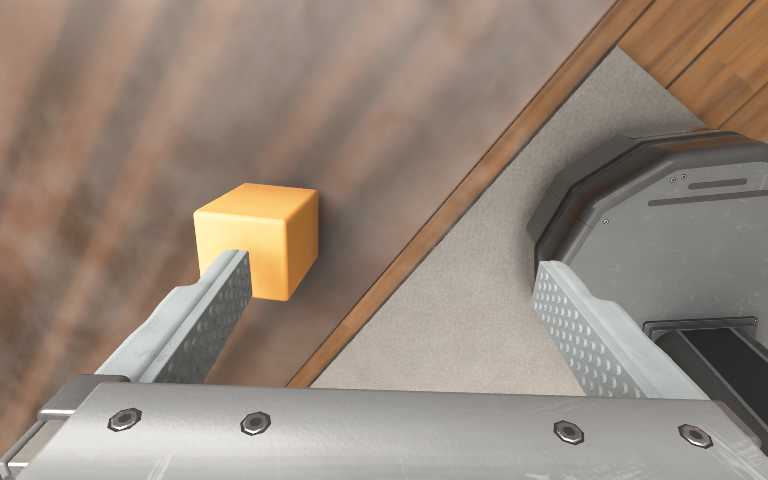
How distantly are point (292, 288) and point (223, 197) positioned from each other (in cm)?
5.2

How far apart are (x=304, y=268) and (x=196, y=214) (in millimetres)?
55

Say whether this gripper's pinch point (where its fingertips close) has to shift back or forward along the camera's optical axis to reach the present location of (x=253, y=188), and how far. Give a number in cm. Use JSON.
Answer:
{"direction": "forward", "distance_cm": 4.3}

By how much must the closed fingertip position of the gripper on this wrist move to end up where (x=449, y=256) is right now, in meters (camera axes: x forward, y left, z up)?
(0.865, -0.158, -0.026)

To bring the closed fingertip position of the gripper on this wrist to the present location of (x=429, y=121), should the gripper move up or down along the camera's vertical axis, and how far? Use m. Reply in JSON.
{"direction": "up", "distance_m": 0.070}

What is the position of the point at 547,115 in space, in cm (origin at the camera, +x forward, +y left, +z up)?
(89.4, -35.0, 26.7)

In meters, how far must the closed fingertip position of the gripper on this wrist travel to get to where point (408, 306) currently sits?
0.948

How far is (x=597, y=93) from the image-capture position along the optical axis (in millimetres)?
853

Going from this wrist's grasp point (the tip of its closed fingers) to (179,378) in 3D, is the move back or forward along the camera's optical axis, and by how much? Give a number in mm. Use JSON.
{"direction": "back", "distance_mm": 58}

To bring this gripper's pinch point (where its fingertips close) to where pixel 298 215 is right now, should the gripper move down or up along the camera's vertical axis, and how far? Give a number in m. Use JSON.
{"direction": "up", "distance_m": 0.026}

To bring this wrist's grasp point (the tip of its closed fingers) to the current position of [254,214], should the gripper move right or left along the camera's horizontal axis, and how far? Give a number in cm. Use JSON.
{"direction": "left", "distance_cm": 5.7}

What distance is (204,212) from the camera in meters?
0.171

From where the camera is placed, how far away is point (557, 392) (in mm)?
1135

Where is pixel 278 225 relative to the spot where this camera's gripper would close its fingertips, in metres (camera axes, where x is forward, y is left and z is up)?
(0.005, 0.046, 0.021)

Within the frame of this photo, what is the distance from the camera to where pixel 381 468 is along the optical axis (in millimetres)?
60

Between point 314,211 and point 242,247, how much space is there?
0.045m

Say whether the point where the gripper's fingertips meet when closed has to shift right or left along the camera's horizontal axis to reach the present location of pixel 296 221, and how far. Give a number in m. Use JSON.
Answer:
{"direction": "left", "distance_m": 0.042}

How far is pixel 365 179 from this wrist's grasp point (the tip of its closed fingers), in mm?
65

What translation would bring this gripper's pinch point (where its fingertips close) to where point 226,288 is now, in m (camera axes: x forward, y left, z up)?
(-0.027, 0.055, -0.001)

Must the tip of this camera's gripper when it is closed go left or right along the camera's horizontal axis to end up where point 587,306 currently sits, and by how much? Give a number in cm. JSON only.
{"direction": "right", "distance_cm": 5.9}
